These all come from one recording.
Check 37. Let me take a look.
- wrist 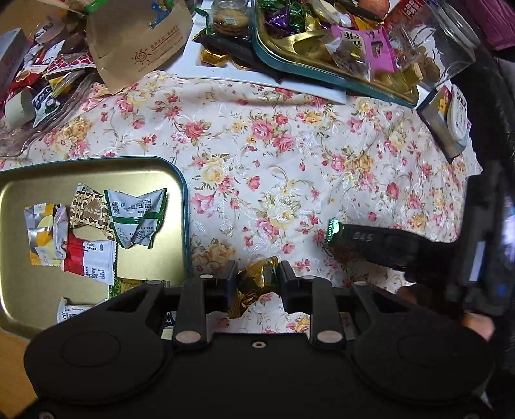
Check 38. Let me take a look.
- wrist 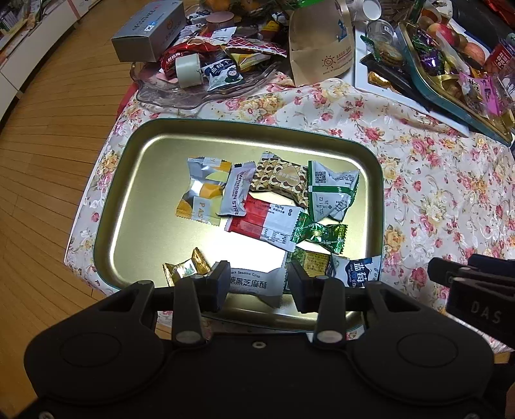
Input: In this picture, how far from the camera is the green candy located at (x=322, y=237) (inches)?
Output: It's 9.9 inches away.
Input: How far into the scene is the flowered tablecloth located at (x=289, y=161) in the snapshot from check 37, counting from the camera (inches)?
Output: It's roughly 11.2 inches from the lens.
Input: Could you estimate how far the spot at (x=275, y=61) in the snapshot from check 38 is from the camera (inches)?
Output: I'd say 12.0 inches.
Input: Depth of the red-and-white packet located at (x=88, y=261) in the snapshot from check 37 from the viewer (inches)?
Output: The depth is 8.1 inches.
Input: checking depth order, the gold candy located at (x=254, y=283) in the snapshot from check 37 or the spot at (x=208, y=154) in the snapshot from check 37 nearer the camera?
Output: The gold candy located at (x=254, y=283) in the snapshot from check 37.
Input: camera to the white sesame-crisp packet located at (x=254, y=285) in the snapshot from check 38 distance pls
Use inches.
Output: It's about 8.9 inches away.
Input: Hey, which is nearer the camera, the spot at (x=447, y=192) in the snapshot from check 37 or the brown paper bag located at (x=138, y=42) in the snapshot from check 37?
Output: The brown paper bag located at (x=138, y=42) in the snapshot from check 37.
